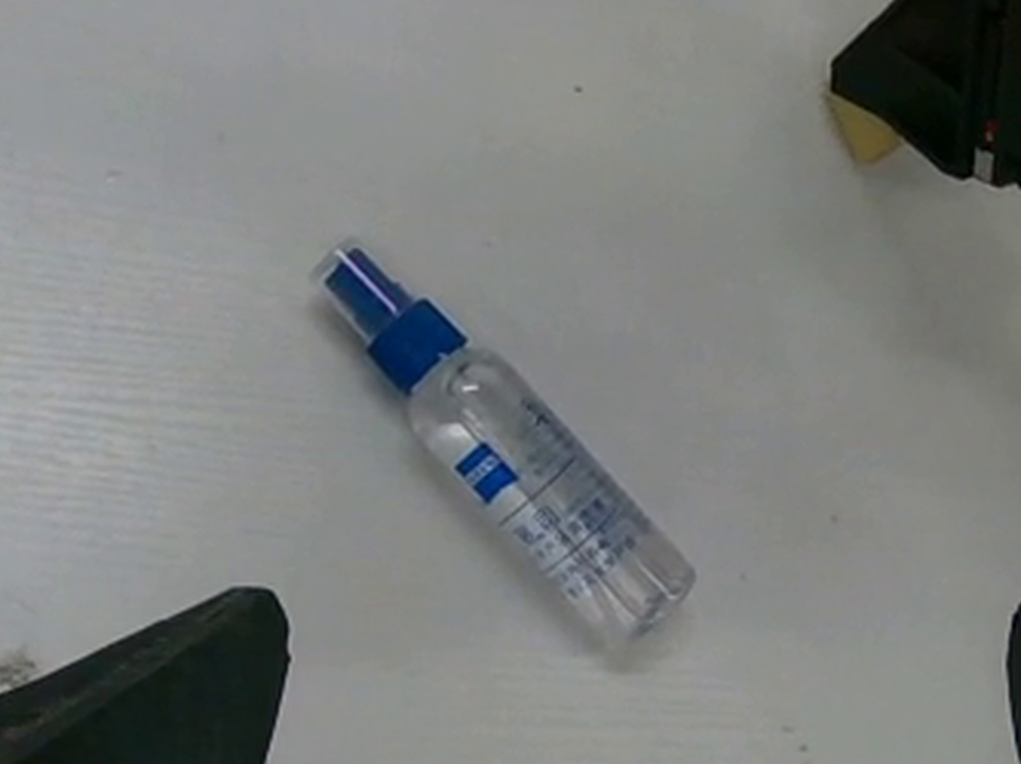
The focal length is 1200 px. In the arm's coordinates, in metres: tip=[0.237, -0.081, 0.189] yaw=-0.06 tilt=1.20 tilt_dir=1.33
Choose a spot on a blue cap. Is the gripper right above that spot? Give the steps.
Blue cap: at (406, 335)
Where the gripper would land: (354, 717)
Offset right in the image ≈ 0.000 m
Offset up in the image ≈ 0.096 m
Image right, in the arm's axes = (cos(yaw), sin(yaw)) = (cos(-0.06), sin(-0.06)) = (0.998, -0.060)
Image up, in the arm's axes = (-sin(yaw), cos(yaw)) = (0.060, 0.998)
Move = offset right · image right + offset up · image up = 0.000 · (0.998, -0.060) + 0.096 · (0.060, 0.998) = (0.006, 0.096) m
Target = tip + move = (0.237, -0.081) + (0.006, 0.096) = (0.243, 0.015) m
Distance to move = √(0.006² + 0.096²) = 0.096 m
Lined up (within 0.02 m)? 0.096 ≥ 0.02, so no
